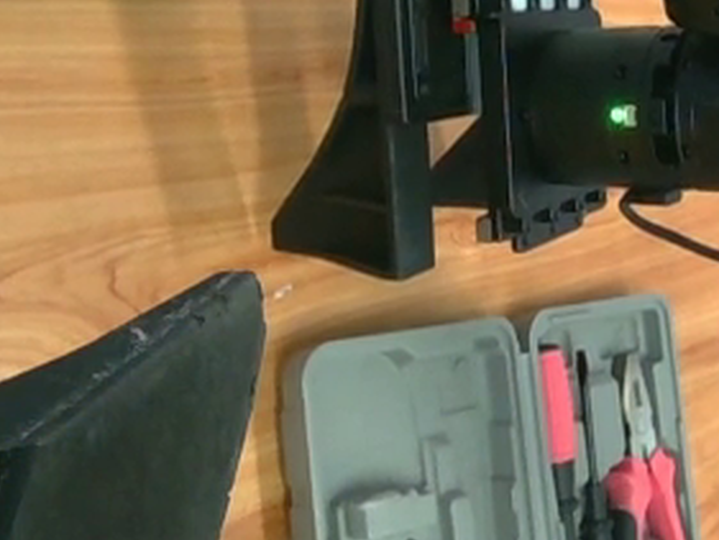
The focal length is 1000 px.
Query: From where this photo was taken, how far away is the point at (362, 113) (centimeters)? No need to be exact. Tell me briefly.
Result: Roughly 34 cm from the viewpoint.
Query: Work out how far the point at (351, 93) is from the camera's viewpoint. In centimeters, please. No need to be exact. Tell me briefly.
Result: Roughly 34 cm from the viewpoint.
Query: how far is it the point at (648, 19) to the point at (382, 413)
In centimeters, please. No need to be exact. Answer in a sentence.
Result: The distance is about 32 cm.
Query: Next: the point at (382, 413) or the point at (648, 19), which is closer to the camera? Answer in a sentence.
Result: Pretty sure it's the point at (382, 413).
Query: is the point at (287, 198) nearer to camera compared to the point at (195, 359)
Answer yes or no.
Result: no
